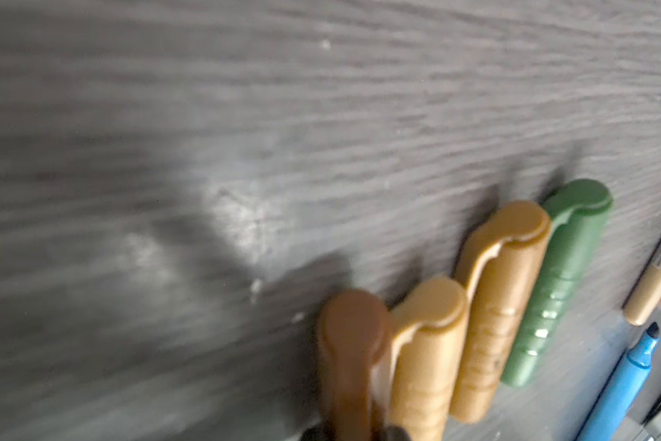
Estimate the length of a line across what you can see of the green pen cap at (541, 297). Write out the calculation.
Actual span ≈ 5.7 cm
Opposite edges: (508, 384), (587, 179)
Span in pixels = √((587 − 508)² + (384 − 179)²) = 220 px
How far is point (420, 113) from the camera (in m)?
0.078
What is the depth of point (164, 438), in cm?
7.6
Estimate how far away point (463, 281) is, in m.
0.104
